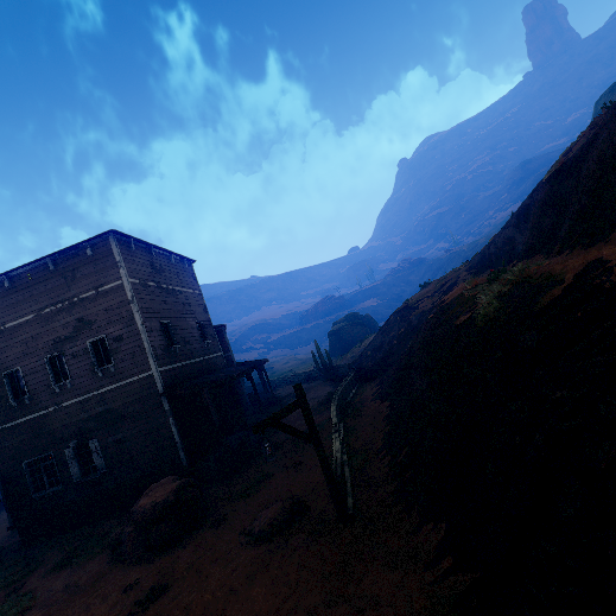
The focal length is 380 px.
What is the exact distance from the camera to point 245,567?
7.84 metres

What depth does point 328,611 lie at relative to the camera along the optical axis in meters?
5.76

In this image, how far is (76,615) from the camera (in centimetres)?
888

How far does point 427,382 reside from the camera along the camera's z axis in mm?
9199

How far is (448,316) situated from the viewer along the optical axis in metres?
10.0

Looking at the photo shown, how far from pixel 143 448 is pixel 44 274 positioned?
27.8 ft

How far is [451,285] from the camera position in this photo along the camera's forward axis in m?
26.2

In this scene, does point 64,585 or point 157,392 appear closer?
point 64,585

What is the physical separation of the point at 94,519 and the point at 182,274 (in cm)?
1229

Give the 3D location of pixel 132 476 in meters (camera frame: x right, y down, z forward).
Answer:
(-7.13, 6.86, 15.74)

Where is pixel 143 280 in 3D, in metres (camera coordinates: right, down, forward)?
(-7.43, -1.23, 17.33)

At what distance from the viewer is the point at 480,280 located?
36.8ft

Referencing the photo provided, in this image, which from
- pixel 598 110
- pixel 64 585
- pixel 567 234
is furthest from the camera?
pixel 598 110

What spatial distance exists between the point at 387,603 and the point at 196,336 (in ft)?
56.3

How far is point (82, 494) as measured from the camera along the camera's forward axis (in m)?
16.0

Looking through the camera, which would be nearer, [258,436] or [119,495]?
[119,495]

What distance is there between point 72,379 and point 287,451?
9.46 m

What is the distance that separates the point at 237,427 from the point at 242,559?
467 inches

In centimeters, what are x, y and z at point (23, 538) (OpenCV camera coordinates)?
(-1189, 963, 1631)

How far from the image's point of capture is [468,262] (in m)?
27.6

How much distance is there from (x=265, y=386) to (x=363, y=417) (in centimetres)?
1667

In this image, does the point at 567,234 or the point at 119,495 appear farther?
the point at 119,495

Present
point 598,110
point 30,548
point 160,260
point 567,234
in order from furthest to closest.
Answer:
1. point 598,110
2. point 160,260
3. point 30,548
4. point 567,234
